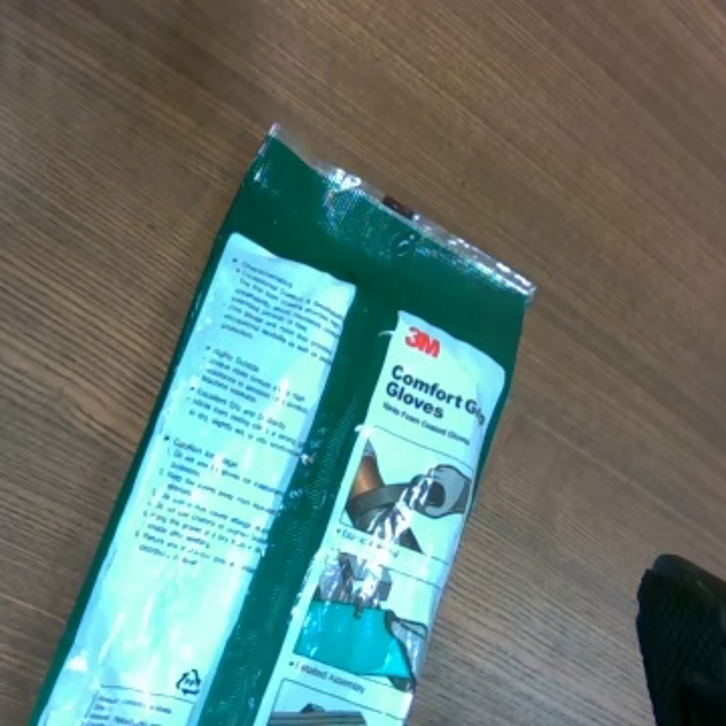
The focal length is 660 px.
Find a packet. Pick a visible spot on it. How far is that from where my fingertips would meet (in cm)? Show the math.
Where the fingertips would meet: pixel (299, 596), depth ≈ 9.5 cm
Packet: pixel (253, 616), depth ≈ 22.1 cm
Ahead = object depth - fingertip depth = 22.1 - 9.5 = 12.6 cm
Right of the fingertips ≈ -1.7 cm
Down from the fingertips ≈ 5.1 cm
Straight-line distance = sqrt(ahead^2 + right^2 + down^2) = sqrt(12.6^2 + (-1.7)^2 + 5.1^2) = 13.7 cm
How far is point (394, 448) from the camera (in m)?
0.244
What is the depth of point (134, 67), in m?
0.240
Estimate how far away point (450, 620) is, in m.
0.266
